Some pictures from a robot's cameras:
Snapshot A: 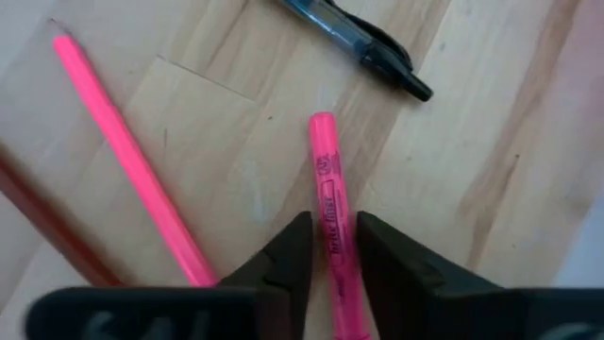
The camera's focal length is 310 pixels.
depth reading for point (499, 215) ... 8.3 centimetres
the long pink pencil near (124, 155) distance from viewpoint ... 8.3 centimetres
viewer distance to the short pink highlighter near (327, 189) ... 8.0 centimetres
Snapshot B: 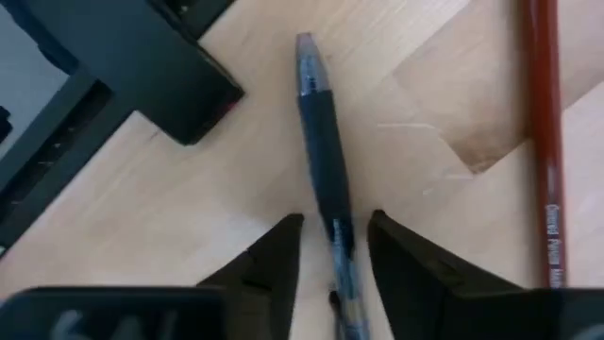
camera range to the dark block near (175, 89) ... 9.0 centimetres
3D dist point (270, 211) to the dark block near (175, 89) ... 5.0 centimetres
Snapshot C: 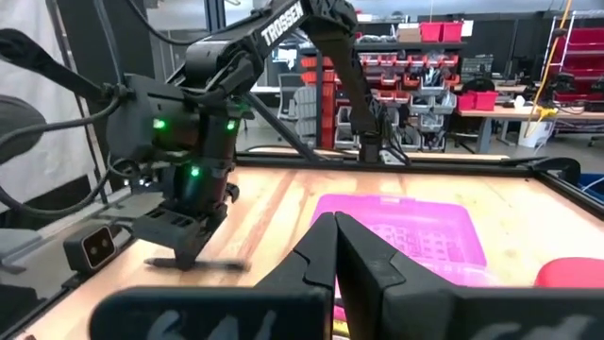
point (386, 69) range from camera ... 213.9 centimetres
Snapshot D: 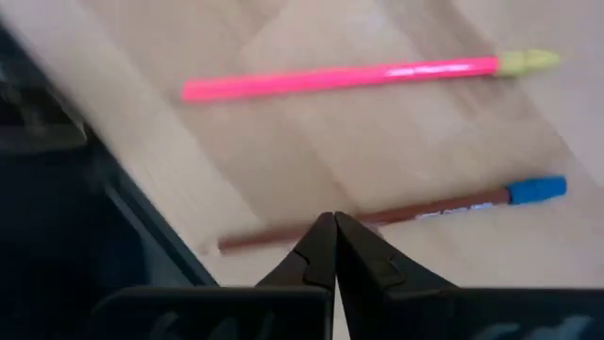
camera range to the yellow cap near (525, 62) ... 13.6 centimetres
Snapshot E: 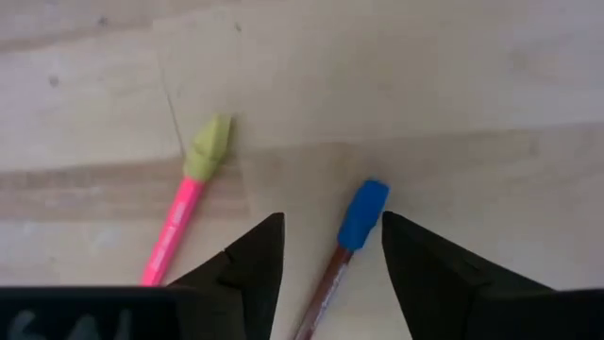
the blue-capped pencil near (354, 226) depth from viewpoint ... 11.5 centimetres
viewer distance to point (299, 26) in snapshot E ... 9.6 centimetres
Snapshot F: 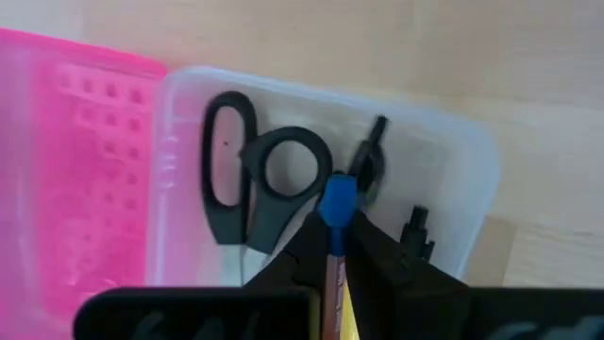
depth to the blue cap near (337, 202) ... 9.4 centimetres
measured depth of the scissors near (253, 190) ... 14.6 centimetres
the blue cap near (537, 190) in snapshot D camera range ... 14.0 centimetres
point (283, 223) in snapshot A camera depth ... 8.3 centimetres
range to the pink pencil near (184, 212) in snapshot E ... 12.3 centimetres
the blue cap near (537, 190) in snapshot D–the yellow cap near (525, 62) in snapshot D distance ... 5.8 centimetres
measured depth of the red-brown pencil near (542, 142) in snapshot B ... 9.5 centimetres
